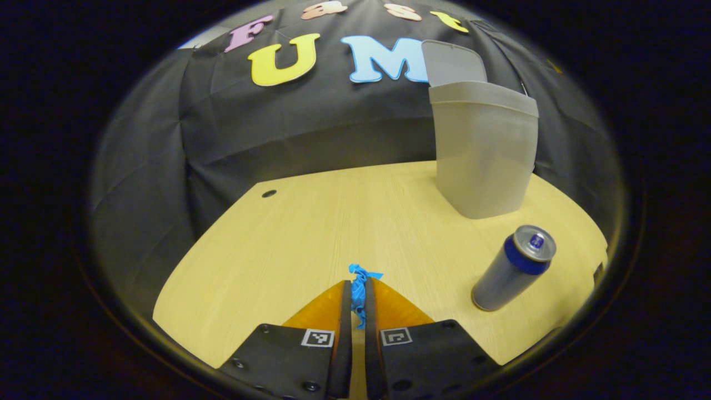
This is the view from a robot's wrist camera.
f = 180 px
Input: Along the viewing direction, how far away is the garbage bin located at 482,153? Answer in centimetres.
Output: 24.6
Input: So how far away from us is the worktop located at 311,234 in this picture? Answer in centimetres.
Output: 35.2
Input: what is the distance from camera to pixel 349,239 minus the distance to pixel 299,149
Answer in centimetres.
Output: -33.1
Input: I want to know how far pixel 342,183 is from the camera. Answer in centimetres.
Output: 56.1
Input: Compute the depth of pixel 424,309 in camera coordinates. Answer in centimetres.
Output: 17.8
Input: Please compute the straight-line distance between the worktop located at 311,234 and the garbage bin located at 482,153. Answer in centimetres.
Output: 37.9
